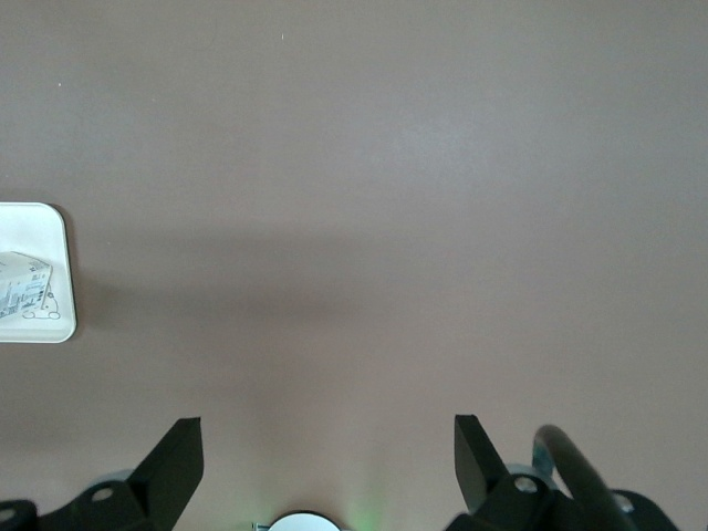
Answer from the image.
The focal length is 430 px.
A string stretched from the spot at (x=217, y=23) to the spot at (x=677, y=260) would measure 74.4 cm.
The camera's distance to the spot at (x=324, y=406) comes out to 69.2 cm.
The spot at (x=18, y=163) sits 62.9 cm from the camera.
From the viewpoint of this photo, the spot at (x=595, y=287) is 64.1 cm away.
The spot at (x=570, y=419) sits 68.4 cm from the camera.
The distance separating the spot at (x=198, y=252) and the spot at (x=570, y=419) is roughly 64.3 cm.
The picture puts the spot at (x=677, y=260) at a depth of 62.9 cm.
